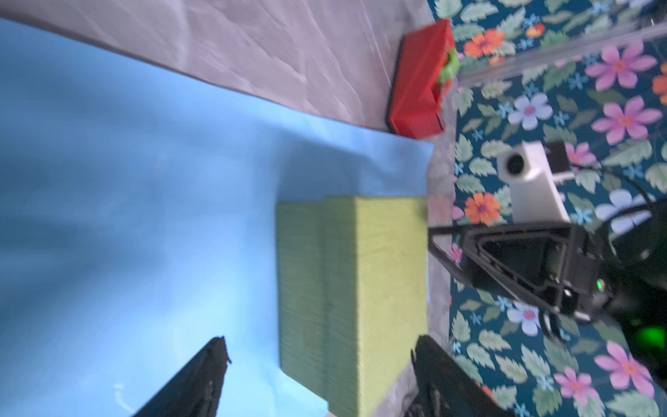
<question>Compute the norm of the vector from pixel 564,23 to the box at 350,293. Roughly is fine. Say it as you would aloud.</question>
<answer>eighty-one centimetres</answer>
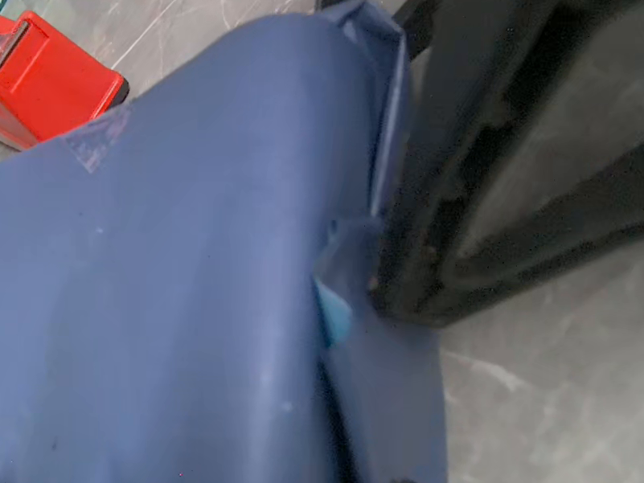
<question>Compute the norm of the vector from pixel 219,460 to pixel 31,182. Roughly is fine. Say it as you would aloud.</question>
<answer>eleven centimetres</answer>
